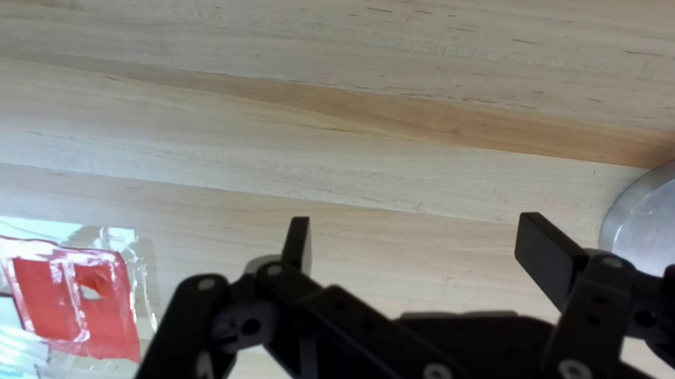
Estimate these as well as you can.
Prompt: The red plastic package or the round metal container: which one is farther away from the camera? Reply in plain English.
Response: When the red plastic package and the round metal container are compared by camera distance, the farther is the red plastic package.

